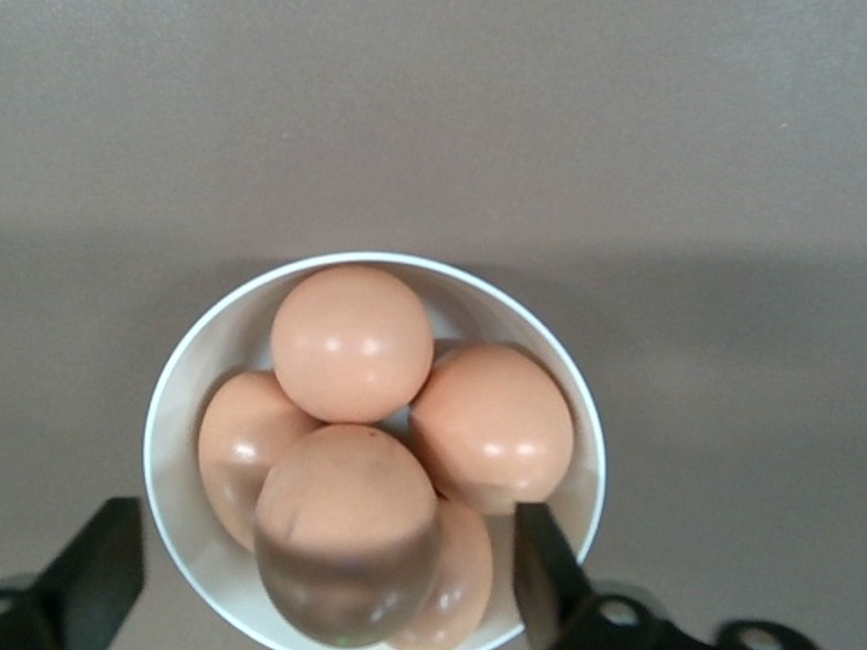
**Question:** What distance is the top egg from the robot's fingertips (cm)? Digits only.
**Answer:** 2.0

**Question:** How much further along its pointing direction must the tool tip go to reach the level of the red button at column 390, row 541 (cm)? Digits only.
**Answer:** Not in view

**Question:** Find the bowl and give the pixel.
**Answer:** column 165, row 435

